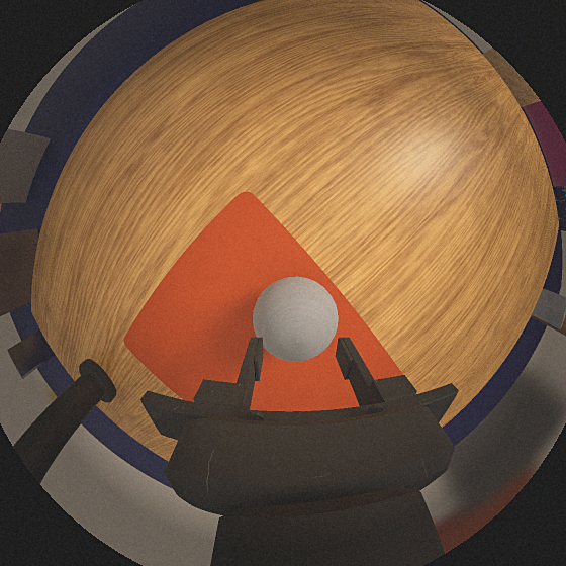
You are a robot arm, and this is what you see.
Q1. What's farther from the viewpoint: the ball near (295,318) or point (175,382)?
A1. Point (175,382).

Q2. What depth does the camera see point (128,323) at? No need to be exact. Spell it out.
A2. Nineteen centimetres.

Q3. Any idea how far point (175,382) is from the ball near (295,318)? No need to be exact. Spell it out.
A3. Twenty-one centimetres.

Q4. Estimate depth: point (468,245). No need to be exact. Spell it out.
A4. Seventeen centimetres.

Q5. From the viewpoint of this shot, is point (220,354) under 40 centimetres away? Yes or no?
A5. Yes.

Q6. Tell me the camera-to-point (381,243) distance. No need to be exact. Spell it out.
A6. Seventeen centimetres.

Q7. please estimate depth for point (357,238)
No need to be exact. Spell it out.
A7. Seventeen centimetres.

